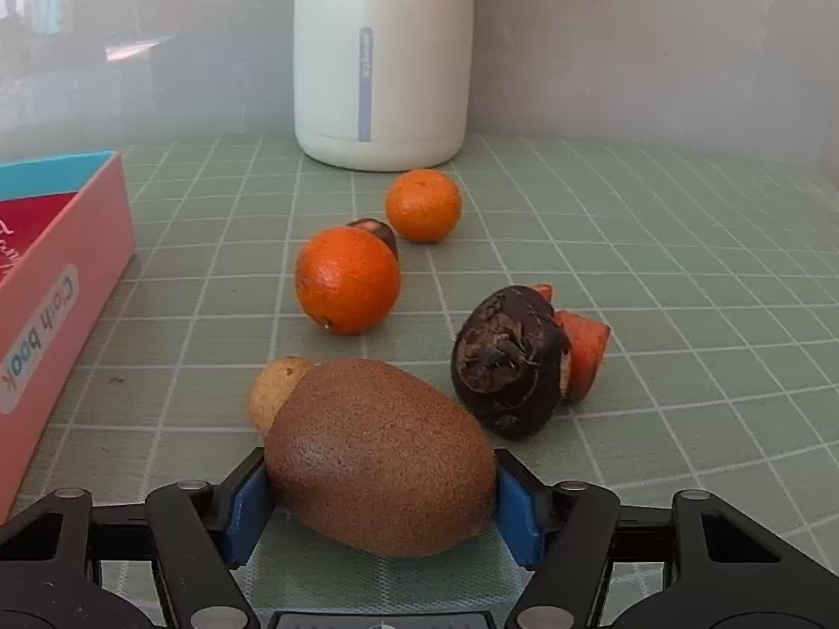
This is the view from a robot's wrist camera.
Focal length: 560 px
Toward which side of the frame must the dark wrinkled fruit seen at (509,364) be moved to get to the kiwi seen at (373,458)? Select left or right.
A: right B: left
B
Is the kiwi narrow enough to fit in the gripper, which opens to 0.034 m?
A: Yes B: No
B
